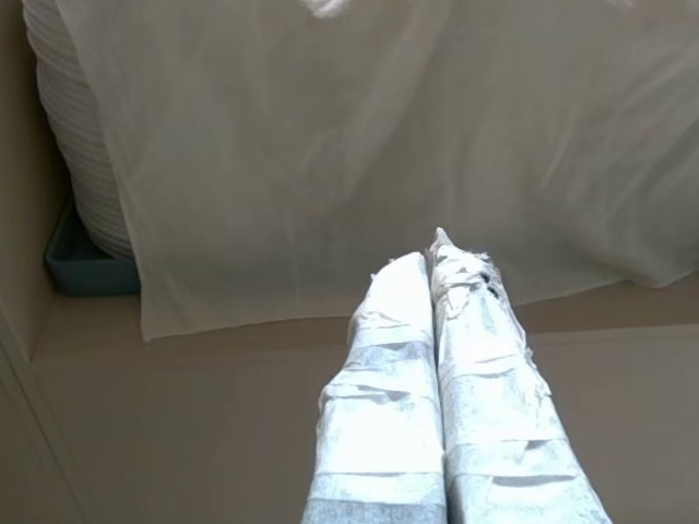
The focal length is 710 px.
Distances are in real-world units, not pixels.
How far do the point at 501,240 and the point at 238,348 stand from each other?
0.26m

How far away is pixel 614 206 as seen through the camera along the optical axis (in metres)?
0.65

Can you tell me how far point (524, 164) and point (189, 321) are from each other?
0.33m

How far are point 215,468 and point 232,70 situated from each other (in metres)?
0.40

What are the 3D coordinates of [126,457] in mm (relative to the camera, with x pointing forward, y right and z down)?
(697, -224, 197)

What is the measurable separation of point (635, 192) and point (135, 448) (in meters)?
0.54

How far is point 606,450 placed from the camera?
74.3 centimetres

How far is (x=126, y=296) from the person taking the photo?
67.9cm

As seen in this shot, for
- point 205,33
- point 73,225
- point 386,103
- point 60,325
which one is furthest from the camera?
point 73,225

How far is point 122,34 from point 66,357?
277 millimetres

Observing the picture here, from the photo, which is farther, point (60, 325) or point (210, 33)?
point (60, 325)

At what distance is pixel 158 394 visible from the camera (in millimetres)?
645

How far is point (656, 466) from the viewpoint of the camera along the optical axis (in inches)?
30.13

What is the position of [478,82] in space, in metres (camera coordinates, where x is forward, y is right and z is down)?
(0.585, 0.106, -0.147)

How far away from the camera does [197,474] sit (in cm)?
71.9

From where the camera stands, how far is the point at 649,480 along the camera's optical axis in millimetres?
782

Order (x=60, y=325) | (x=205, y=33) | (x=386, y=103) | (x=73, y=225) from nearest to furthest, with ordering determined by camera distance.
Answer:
(x=205, y=33)
(x=386, y=103)
(x=60, y=325)
(x=73, y=225)

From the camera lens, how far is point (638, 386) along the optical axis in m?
0.69

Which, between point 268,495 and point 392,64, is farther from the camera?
point 268,495

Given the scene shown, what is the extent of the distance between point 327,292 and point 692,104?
363mm

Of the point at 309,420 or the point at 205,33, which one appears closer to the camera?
the point at 205,33

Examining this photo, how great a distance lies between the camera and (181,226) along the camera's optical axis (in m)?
0.63

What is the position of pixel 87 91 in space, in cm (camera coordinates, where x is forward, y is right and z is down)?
(57.7, -20.9, -13.6)
